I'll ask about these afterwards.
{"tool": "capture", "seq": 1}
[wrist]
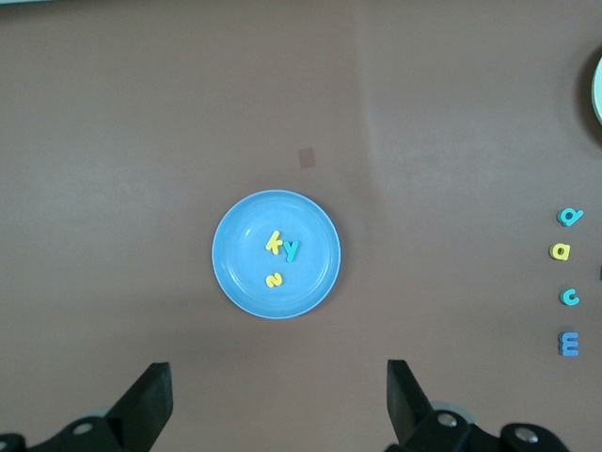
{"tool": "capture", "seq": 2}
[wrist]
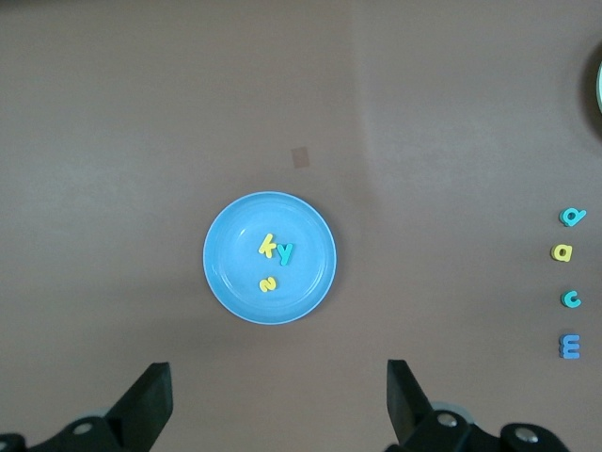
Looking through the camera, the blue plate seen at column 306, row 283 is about 0.557 metres away.
